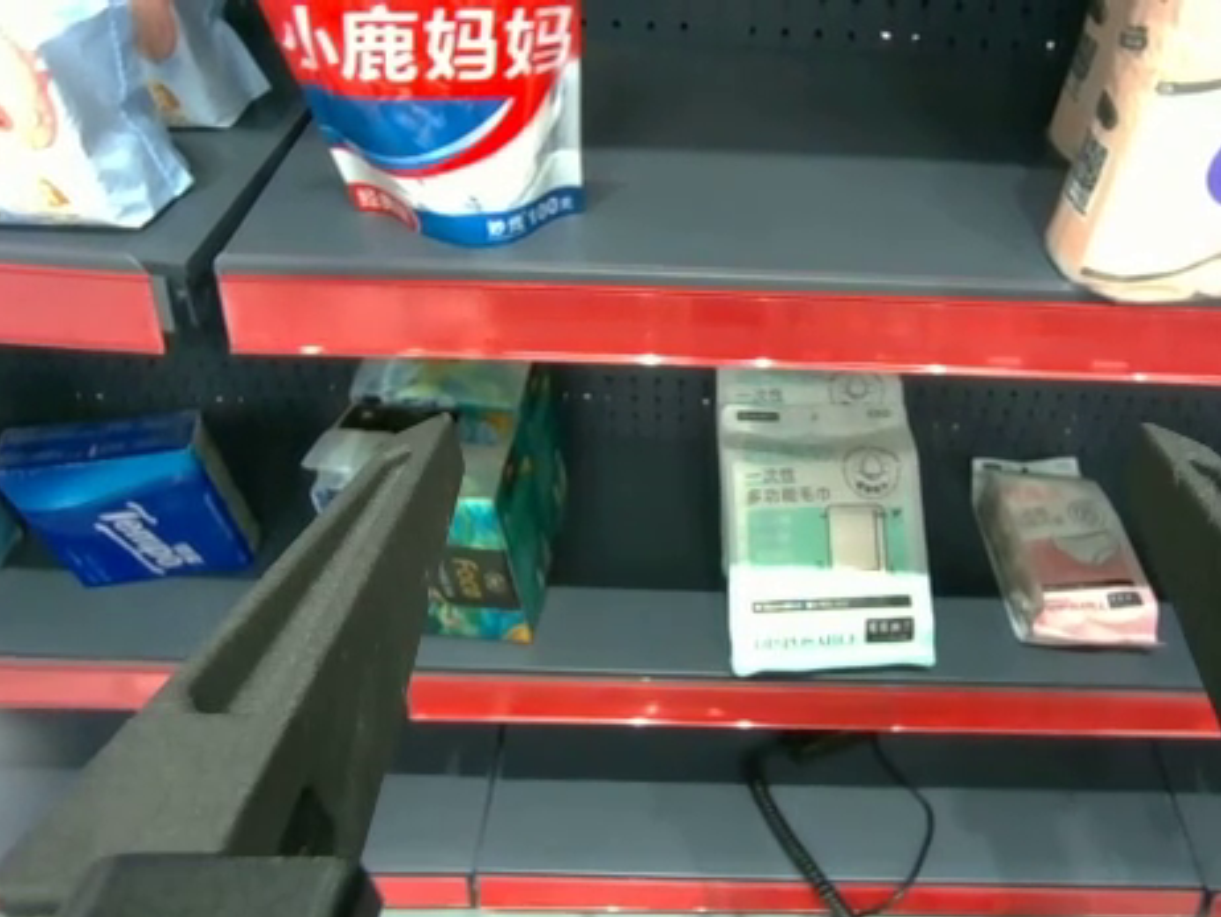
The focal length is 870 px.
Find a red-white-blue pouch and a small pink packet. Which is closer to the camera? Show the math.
Red-white-blue pouch: pixel (437, 77), depth ≈ 39.1 cm
Small pink packet: pixel (1066, 566), depth ≈ 76.2 cm
Comparison: 39.1 < 76.2
Answer: red-white-blue pouch
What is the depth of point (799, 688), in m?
0.700
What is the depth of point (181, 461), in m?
0.662
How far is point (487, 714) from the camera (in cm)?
70.0
